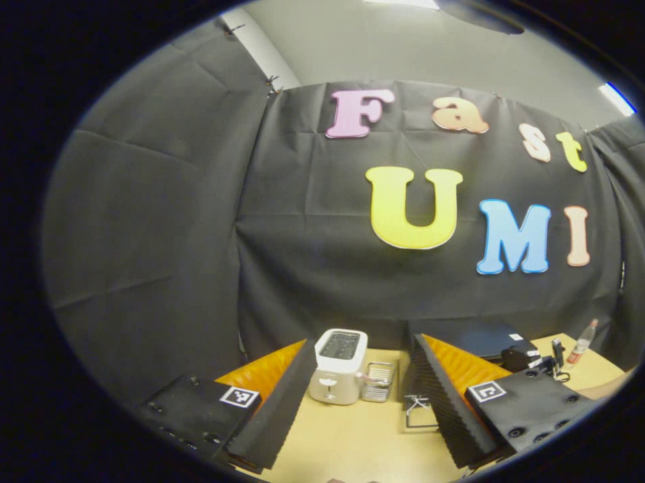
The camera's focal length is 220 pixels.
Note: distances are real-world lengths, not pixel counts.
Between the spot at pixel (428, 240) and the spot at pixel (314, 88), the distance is 0.969 meters.
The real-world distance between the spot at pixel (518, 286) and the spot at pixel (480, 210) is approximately 0.387 meters.
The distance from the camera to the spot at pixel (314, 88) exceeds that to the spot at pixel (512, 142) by 0.258 meters.
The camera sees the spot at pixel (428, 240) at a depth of 0.669 meters.
